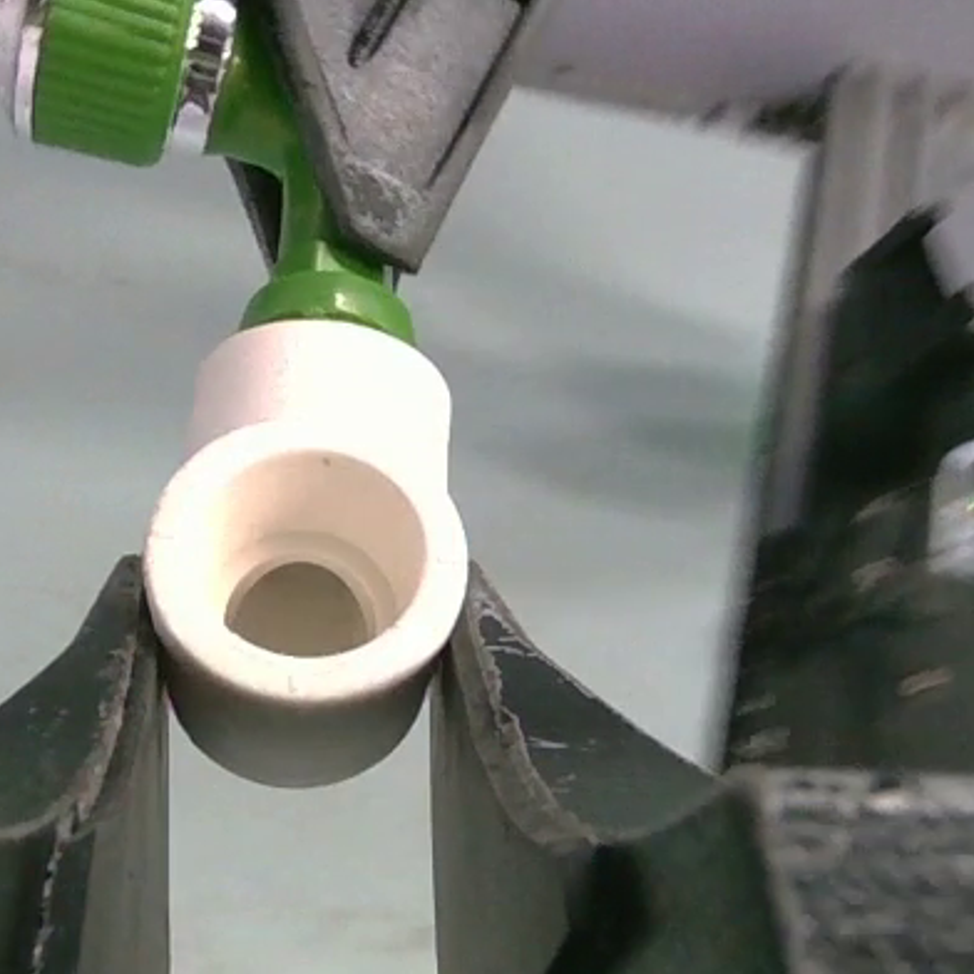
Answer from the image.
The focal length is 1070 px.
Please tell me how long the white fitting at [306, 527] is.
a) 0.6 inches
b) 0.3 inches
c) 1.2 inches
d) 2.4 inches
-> d) 2.4 inches
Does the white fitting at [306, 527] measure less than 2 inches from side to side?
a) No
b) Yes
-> b) Yes
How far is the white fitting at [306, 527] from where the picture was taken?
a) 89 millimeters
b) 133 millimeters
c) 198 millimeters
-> b) 133 millimeters
